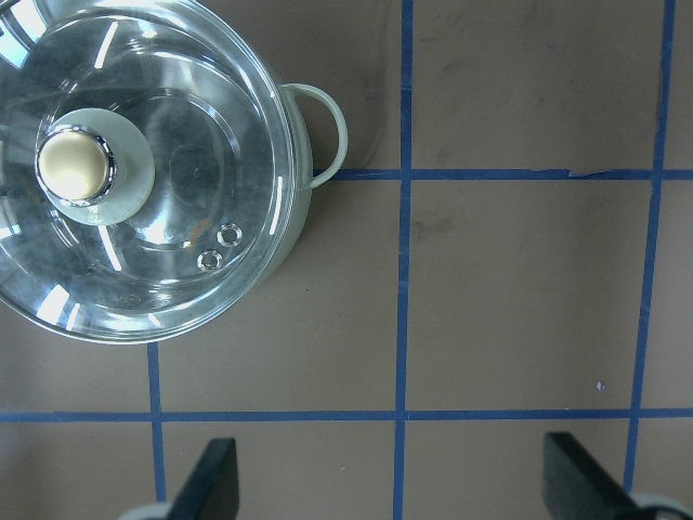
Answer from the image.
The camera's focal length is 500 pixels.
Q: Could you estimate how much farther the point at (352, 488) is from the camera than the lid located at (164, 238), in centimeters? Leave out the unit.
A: 14.8
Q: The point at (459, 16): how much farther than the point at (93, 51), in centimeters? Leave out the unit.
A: 8.8
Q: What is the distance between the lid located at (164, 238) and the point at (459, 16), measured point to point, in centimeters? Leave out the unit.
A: 31.5
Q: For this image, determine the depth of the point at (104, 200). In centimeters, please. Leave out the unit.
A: 28.0
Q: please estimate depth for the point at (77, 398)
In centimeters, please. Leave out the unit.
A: 49.5
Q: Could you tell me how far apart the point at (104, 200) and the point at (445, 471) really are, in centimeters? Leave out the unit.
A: 41.4
